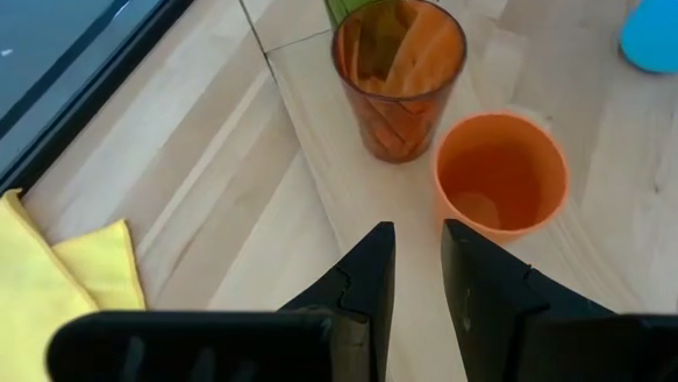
Suppose the orange cup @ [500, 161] were carried across to the other side of the gripper. Would the gripper then be to the left of it, as the camera sees it?
no
If you covered the left half of this photo with your hand, would most of the orange cup still be visible?
yes
